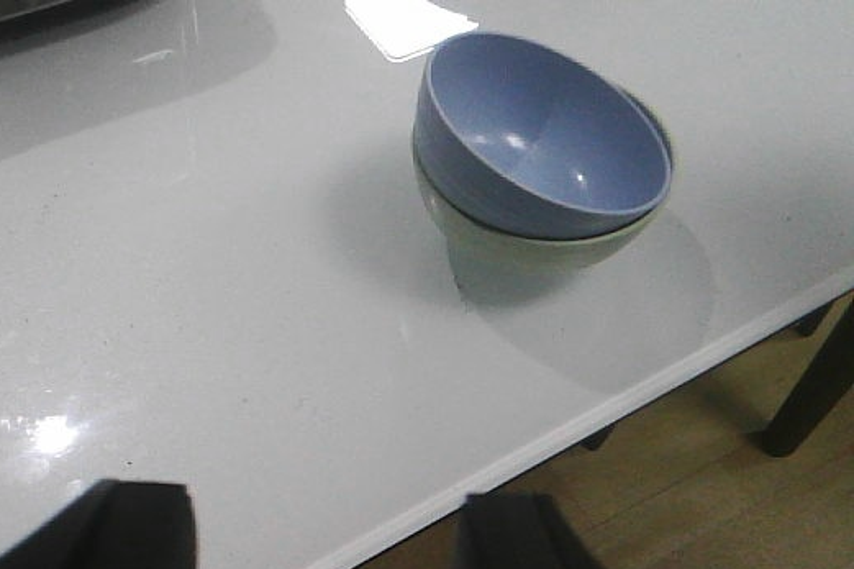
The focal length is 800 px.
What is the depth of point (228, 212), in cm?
46.9
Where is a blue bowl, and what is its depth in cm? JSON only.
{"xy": [528, 140], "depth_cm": 45.8}
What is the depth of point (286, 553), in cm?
35.8
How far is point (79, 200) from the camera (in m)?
0.476
